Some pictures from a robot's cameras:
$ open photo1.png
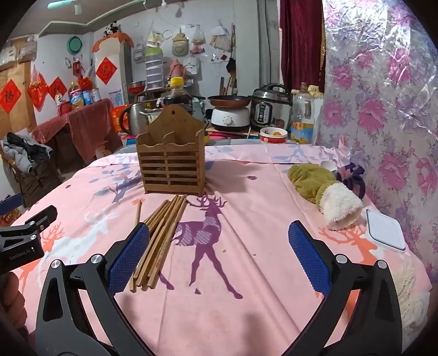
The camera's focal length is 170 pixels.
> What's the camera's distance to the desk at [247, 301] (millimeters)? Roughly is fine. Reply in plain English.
Looks like 155 millimetres.
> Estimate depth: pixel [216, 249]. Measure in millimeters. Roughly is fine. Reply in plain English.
I'd estimate 232 millimetres.
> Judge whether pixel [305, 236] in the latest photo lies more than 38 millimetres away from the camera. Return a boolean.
true
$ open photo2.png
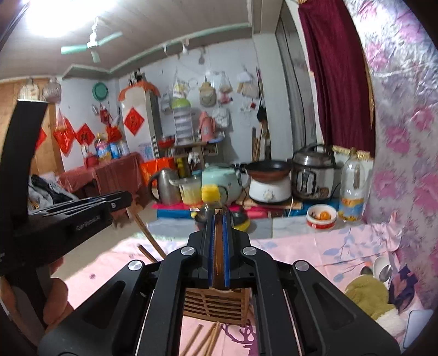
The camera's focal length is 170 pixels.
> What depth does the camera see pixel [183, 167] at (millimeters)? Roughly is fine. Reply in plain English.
Somewhere near 2169 millimetres.
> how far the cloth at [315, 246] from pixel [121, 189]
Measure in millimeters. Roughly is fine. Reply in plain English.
Around 1880 millimetres, point to point.
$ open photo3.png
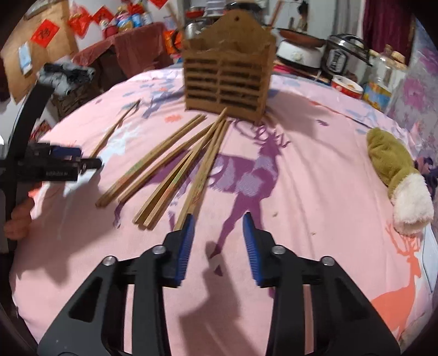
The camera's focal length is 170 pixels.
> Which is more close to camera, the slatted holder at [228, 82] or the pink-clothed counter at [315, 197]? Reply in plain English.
The pink-clothed counter is nearer the lens.
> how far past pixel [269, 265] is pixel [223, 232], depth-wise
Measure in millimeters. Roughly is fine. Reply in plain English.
Pixel [223, 232] is farther by 80 millimetres.
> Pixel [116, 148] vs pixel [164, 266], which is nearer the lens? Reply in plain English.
The nearer one is pixel [164, 266].
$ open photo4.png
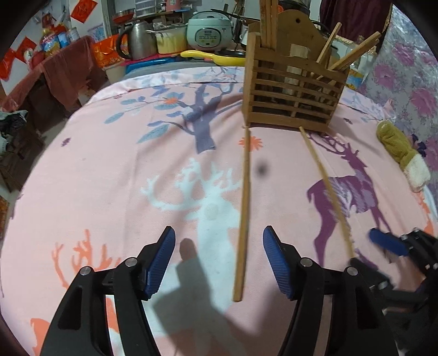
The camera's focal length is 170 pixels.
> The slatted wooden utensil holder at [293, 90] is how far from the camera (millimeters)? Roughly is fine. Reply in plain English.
Its depth is about 188 millimetres.
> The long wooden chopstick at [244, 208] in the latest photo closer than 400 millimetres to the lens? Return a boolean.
true
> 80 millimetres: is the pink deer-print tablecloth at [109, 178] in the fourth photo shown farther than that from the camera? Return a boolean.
true
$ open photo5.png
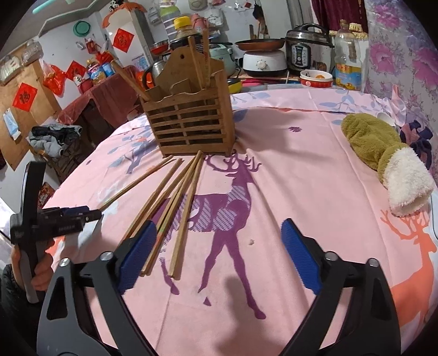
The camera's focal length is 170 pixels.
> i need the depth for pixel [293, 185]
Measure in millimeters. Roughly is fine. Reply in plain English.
Pixel [293, 185] sits about 201 millimetres away.
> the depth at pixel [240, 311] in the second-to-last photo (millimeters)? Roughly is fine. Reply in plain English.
102 millimetres.
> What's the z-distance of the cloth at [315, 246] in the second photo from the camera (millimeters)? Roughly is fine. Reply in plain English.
Its depth is about 424 millimetres.
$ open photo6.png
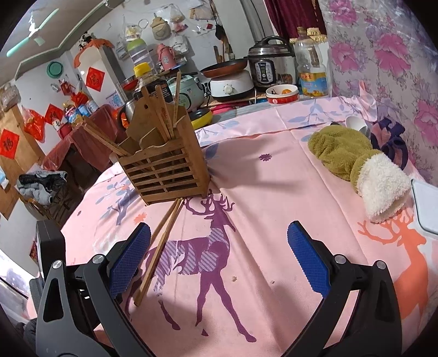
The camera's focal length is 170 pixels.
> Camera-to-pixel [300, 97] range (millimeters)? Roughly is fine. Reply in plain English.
That's 513 millimetres.
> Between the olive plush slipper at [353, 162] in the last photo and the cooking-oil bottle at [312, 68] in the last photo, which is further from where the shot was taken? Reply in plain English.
the cooking-oil bottle
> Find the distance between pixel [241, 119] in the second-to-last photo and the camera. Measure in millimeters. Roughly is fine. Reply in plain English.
Depth: 366 millimetres.
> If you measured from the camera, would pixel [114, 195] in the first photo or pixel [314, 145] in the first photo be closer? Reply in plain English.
Pixel [114, 195] in the first photo is nearer.
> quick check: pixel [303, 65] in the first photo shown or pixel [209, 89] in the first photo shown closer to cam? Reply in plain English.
The closer one is pixel [303, 65] in the first photo shown.
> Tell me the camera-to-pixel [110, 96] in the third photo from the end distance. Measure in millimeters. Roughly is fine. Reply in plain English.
Approximately 316 millimetres.
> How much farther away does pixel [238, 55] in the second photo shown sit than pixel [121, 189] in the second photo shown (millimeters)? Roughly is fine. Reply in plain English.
About 285 millimetres further away.
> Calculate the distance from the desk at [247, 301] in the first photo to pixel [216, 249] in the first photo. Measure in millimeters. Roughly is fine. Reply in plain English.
Somewhere around 93 millimetres.
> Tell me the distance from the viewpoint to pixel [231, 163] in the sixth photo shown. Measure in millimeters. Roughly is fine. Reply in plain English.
It's roughly 351 millimetres from the lens.
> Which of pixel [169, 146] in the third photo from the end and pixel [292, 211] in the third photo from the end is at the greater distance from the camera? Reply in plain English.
It would be pixel [169, 146] in the third photo from the end.
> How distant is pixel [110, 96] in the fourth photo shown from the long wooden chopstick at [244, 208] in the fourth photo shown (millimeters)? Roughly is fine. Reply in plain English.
Roughly 423 millimetres.
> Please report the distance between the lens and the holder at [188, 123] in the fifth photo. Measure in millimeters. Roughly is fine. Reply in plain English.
Depth: 272 millimetres.
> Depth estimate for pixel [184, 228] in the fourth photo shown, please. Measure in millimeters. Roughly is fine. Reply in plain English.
Estimated at 140 millimetres.
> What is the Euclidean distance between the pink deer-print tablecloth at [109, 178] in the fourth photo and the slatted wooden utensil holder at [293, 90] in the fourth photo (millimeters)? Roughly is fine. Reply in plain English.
About 260 millimetres apart.
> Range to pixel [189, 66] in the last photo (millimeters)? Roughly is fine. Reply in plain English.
Around 1968 millimetres.
